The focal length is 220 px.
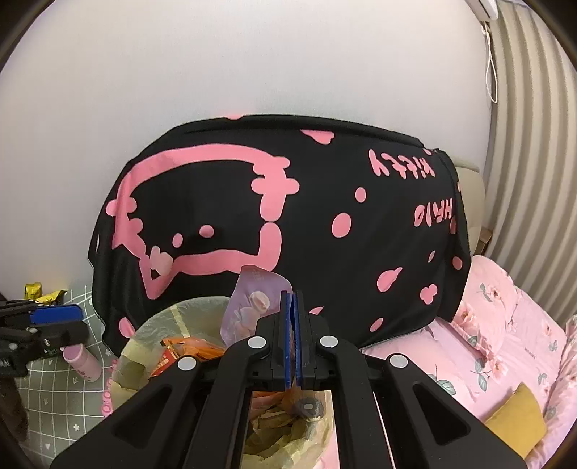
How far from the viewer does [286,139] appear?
0.35m

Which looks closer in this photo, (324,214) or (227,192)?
(227,192)

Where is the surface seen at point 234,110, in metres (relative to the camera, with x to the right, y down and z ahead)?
(-0.093, -0.217, 0.341)

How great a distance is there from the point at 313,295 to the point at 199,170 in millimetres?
269

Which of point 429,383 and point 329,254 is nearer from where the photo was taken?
point 429,383

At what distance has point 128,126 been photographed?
10.40 inches

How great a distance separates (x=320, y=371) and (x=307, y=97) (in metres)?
0.45

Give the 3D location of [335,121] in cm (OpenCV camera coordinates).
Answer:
(9.5, -22.8, 40.5)

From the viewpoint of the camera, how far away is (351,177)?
1.228 feet

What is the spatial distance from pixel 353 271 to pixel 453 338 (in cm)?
52.8

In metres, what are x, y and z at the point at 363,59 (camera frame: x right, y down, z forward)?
(0.177, -0.420, 0.393)

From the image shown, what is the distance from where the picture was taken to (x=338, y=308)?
42.0 centimetres

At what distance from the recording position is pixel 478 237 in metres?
0.92

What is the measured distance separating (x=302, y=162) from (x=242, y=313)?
0.26m

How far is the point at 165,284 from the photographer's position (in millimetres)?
292

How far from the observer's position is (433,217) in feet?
1.69

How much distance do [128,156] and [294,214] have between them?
0.29 metres

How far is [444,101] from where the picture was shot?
23.30 inches

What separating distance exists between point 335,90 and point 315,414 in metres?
0.53

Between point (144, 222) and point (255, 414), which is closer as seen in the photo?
point (255, 414)

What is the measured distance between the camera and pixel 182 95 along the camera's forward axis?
11.26 inches

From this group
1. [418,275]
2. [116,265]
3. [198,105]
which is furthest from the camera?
[418,275]

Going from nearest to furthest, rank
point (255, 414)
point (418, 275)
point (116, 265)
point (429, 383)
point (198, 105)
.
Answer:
point (429, 383) < point (255, 414) < point (116, 265) < point (198, 105) < point (418, 275)
